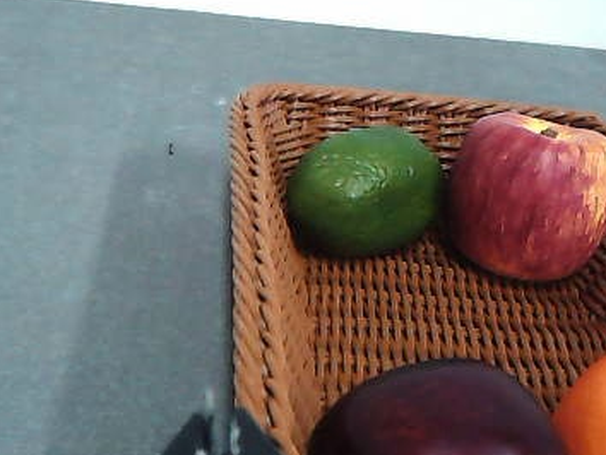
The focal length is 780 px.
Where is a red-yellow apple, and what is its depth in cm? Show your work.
Pixel: (534, 183)
Endpoints: (515, 276), (549, 122)
Size in pixels = √((549 - 515)² + (276 - 122)²) = 158 px
Physical size ≈ 6.9 cm
Depth = focal length · physical size / size in pixels = 780 · 6.9 / 158 = 34.1 cm
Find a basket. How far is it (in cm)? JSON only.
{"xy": [320, 324], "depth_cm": 32.2}
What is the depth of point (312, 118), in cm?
40.1
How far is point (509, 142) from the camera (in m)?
0.334
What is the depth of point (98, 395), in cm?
29.3
